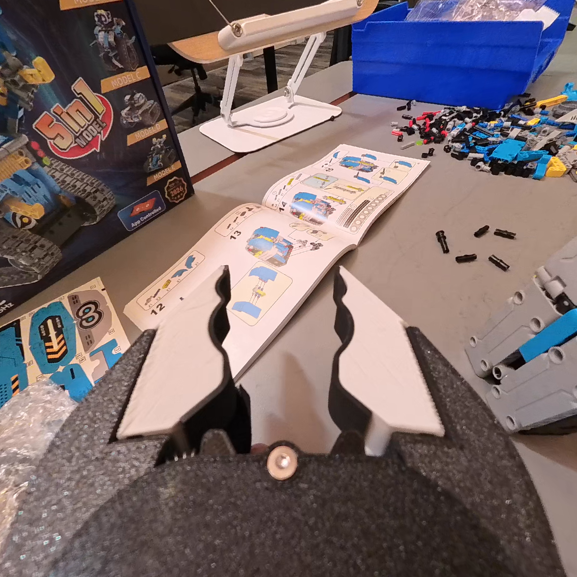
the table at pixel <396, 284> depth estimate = 22 cm.
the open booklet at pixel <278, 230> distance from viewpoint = 25 cm.
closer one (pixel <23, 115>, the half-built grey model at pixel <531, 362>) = The half-built grey model at pixel <531, 362>.
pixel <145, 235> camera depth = 30 cm.
